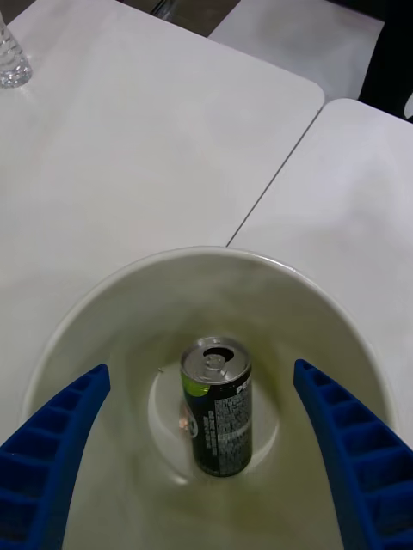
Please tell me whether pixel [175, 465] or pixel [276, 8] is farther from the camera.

Pixel [276, 8] is more distant.

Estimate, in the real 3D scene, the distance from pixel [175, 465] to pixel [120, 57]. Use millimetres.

Approximately 646mm.

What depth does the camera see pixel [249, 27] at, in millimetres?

1239mm or so.

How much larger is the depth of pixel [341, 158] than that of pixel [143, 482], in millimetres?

Roughly 188mm.

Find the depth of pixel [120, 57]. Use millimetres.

Its depth is about 591mm.

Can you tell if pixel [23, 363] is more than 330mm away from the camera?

Yes.

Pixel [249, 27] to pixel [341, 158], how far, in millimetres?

Just about 1053mm.

